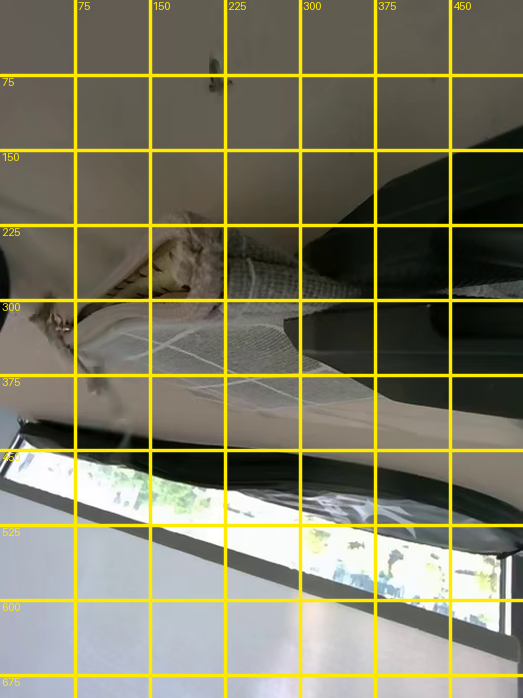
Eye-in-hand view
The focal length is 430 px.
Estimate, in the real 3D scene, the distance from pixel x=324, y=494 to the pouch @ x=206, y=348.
approx. 29.8cm
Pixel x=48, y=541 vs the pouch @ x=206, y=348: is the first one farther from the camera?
yes
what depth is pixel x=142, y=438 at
approx. 53.6cm
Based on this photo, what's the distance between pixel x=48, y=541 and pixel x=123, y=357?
approx. 99.7cm
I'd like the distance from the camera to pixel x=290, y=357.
approx. 14.2cm
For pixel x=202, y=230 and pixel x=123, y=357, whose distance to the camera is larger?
pixel x=123, y=357
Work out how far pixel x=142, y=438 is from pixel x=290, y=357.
approx. 43.9cm
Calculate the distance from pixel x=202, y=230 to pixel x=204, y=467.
approx. 42.9cm
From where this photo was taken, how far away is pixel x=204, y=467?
approx. 46.5cm
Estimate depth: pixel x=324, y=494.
approx. 40.0cm
